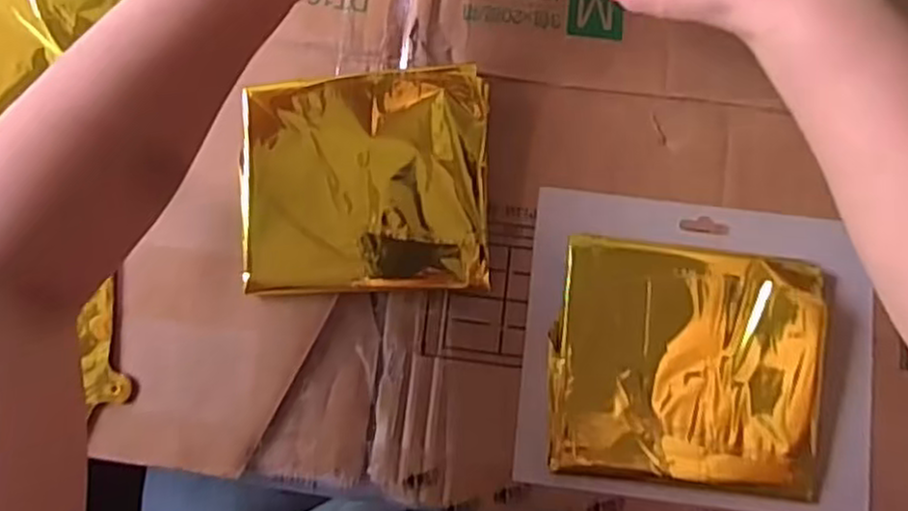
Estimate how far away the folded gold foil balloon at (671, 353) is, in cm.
40.1
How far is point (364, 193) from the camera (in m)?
0.399
